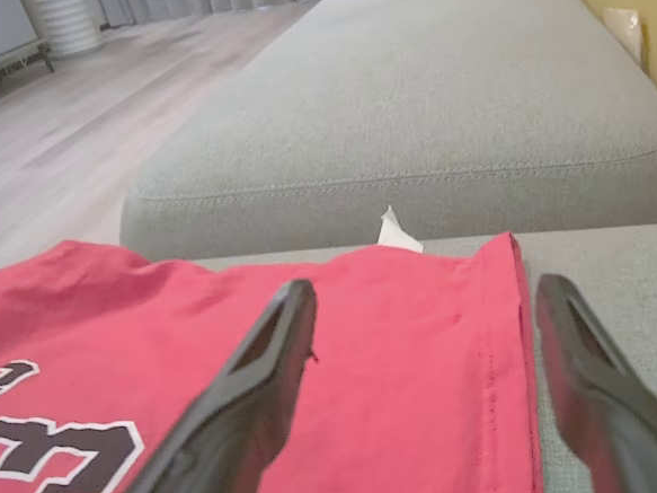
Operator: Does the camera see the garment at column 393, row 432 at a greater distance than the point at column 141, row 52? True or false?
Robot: False
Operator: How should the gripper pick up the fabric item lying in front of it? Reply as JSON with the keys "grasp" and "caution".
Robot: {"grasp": "Pinch a raised fold or the hemmed edge between the two fingers and lift slowly", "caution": "Avoid catching the upholstery underneath along with the cloth"}
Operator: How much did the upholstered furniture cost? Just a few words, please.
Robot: Can't tell from the photo.
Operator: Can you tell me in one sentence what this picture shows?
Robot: A gripper's two dark fingers reach over a red garment with black and white lettering, spread on grey upholstered furniture, with a wood-look floor in the background.
